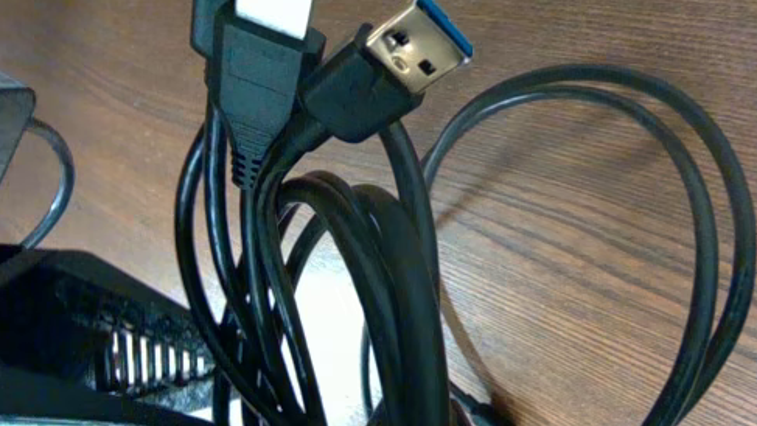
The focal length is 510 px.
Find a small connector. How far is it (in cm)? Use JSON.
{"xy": [420, 44], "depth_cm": 9.7}
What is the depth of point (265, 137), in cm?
11.8
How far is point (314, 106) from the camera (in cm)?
10.9
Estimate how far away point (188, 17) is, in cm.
37.4
